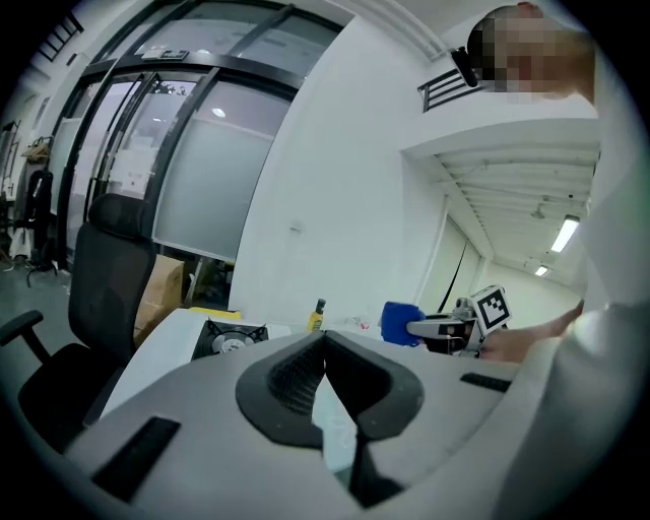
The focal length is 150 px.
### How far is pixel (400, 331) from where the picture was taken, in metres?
0.26m.

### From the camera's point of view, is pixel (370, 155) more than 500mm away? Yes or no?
Yes.

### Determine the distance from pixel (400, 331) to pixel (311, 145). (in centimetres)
131cm.

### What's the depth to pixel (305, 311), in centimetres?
135cm.

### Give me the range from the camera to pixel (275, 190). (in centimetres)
104cm.

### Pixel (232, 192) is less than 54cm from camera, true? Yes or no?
No.

